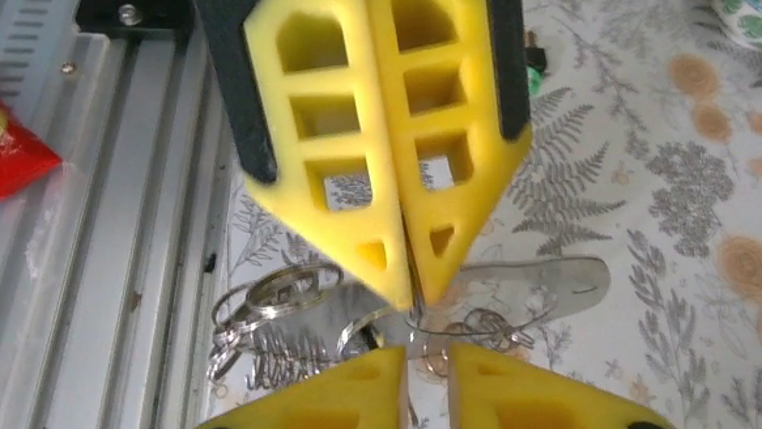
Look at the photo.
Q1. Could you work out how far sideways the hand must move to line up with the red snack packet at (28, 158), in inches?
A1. Just about 8 inches left.

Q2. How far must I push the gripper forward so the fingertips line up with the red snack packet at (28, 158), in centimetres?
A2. That'd be 18 centimetres.

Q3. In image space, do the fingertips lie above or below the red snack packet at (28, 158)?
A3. In the picture, the fingertips are below the red snack packet at (28, 158).

